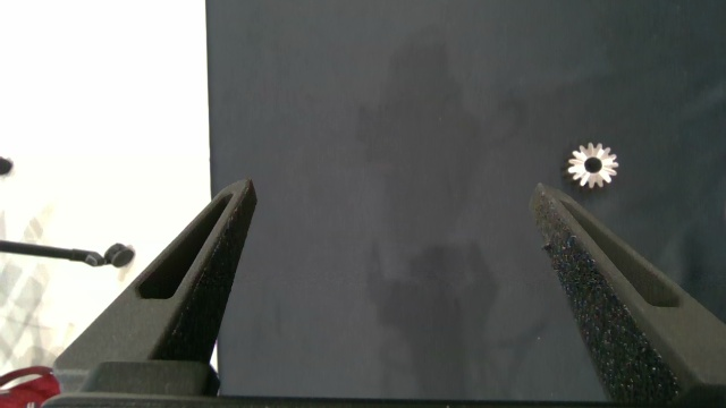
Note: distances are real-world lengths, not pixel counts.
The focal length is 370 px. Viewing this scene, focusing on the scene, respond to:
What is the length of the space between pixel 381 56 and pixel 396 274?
0.25 meters

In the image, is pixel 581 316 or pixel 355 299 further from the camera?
pixel 355 299

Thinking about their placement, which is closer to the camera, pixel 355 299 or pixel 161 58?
pixel 355 299

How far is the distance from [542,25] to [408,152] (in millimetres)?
194

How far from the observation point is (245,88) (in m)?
0.45

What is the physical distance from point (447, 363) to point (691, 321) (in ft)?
1.11

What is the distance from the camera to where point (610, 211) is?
1.175 ft

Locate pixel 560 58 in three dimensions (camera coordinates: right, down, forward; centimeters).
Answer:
(20.6, -15.2, 38.1)

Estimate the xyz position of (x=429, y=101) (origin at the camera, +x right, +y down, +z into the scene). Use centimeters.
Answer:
(7.3, -11.3, 40.7)

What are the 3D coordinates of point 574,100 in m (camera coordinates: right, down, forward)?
(0.217, -0.106, 0.374)

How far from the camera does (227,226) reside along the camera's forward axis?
0.10 m

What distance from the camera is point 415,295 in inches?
15.48

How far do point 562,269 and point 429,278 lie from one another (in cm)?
29.2

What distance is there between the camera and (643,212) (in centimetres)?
35.2

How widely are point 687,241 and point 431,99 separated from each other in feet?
0.93

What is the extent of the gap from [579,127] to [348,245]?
0.27m

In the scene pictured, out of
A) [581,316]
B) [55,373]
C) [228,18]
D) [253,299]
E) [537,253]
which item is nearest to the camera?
[55,373]

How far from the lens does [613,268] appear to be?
0.286 ft

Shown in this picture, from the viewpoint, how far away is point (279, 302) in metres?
0.42

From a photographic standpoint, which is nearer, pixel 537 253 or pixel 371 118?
pixel 537 253

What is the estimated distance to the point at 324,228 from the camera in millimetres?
420

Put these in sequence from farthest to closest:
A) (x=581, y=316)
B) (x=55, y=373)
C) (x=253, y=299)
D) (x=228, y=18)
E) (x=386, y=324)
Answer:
1. (x=228, y=18)
2. (x=253, y=299)
3. (x=386, y=324)
4. (x=581, y=316)
5. (x=55, y=373)

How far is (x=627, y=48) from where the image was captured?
0.37 metres
